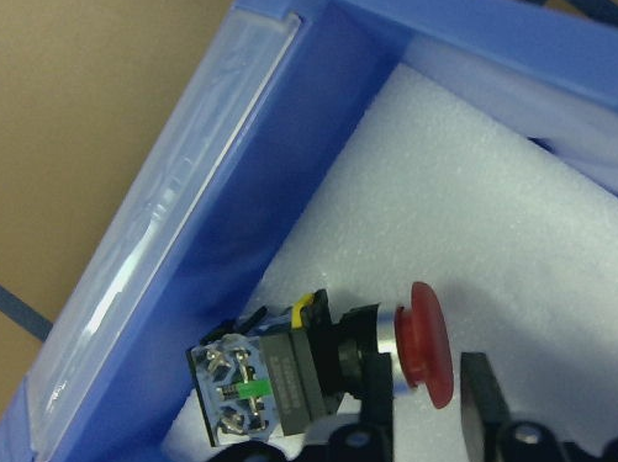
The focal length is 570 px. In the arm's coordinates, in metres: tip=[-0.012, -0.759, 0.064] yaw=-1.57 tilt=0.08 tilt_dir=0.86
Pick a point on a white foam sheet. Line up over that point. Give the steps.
White foam sheet: at (612, 330)
Going straight down, the gripper lands at: (424, 377)
Error right in the image ≈ 0.065 m
Error up in the image ≈ 0.004 m
Image right, in the arm's axes = (cos(yaw), sin(yaw)) = (cos(-1.57), sin(-1.57)) = (0.001, -1.000)
Image up, in the arm's axes = (-sin(yaw), cos(yaw)) = (1.000, 0.001)
Move = error right × image right + error up × image up = 0.065 × (0.001, -1.000) + 0.004 × (1.000, 0.001) = (0.004, -0.065) m
Target = tip + move = (-0.012, -0.759) + (0.004, -0.065) = (-0.008, -0.824) m
Length of the move = √(0.004² + (-0.065)²) = 0.065 m
Lined up before moving (within 0.02 m)? 0.065 ≥ 0.02, so no
